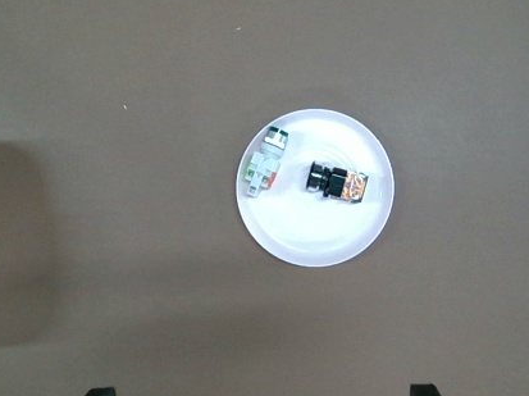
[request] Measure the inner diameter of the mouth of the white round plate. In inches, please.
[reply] Roughly 6.9 in.
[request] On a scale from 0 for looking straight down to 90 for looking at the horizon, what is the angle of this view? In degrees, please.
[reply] Roughly 7 degrees.
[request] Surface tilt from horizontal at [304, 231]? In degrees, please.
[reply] Roughly 1 degree.
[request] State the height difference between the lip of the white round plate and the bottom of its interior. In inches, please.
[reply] Roughly 0.6 in.
